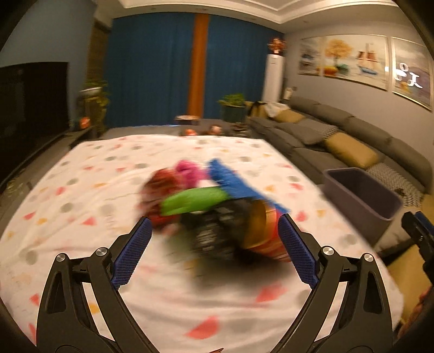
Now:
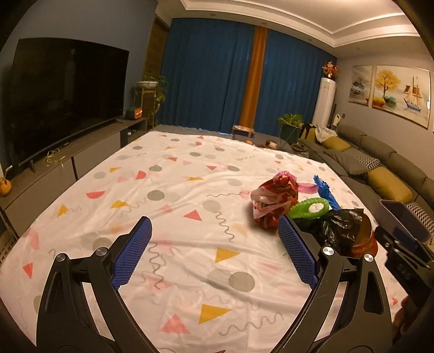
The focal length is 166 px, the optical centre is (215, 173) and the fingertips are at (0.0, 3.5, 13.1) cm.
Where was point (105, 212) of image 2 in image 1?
[33, 230]
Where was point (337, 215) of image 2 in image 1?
[221, 207]
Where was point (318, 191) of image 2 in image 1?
[214, 177]
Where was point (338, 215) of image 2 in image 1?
[224, 206]
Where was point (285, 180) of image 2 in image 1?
[156, 174]
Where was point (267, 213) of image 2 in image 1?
[148, 211]
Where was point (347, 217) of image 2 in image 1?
[234, 209]
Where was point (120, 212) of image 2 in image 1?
[41, 228]
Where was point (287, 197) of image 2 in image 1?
[169, 191]
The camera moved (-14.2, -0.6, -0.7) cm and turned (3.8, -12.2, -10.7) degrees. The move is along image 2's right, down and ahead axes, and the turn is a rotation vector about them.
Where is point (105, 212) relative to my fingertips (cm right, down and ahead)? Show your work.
Match in image 1: (33, 230)
Lens distortion: too large to triangulate
Estimated depth ≈ 21.5 cm
Right of the camera ≈ -17.4 cm
Down from the camera ≈ 6.3 cm
Offset = (right, down, depth) - fingertips = (-17.4, 6.3, 21.5) - (0.0, 3.5, 13.1) = (-17.4, 2.8, 8.4) cm
Between the fingers? no
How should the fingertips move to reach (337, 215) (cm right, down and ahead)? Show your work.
Match in image 1: (221, 207)
Lens distortion: too large to triangulate
Estimated depth ≈ 19.2 cm
Right of the camera ≈ 18.3 cm
Down from the camera ≈ 6.4 cm
Offset = (right, down, depth) - fingertips = (18.3, 6.4, 19.2) - (0.0, 3.5, 13.1) = (18.3, 2.9, 6.1) cm
Between the fingers? no
